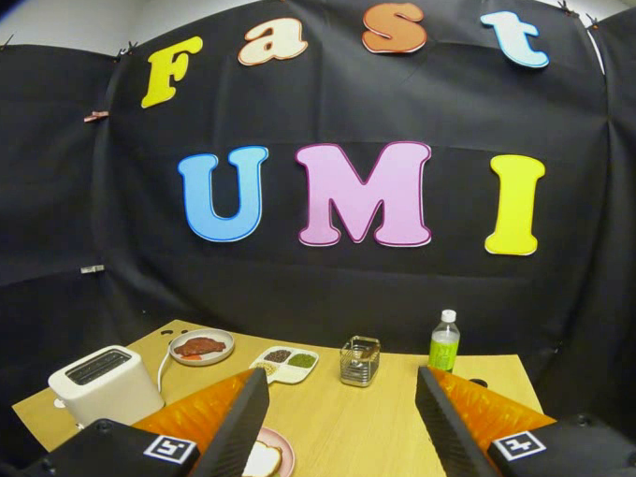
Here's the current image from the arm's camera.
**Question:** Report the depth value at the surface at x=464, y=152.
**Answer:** Approx. 688 millimeters

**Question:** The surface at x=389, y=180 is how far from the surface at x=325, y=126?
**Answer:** Approx. 241 millimeters

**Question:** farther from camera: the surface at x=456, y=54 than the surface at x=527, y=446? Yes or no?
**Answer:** Yes

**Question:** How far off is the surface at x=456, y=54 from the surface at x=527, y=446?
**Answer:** Approx. 924 millimeters

